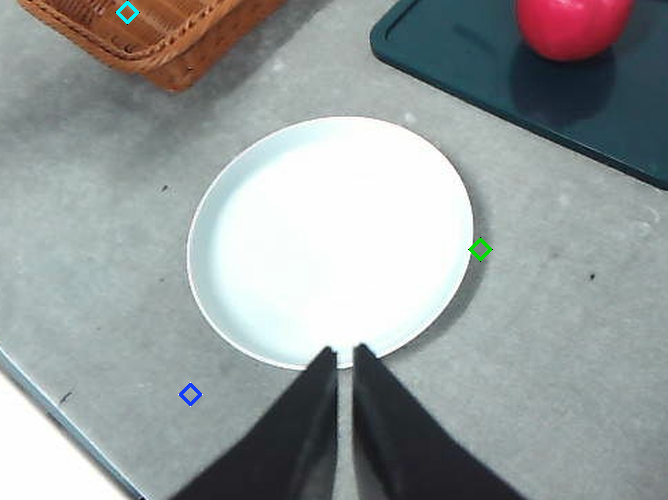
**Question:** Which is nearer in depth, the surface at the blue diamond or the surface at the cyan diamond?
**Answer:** The surface at the blue diamond

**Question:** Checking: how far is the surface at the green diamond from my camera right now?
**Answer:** 39.0 centimeters

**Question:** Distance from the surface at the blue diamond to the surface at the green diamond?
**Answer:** 20.0 centimeters

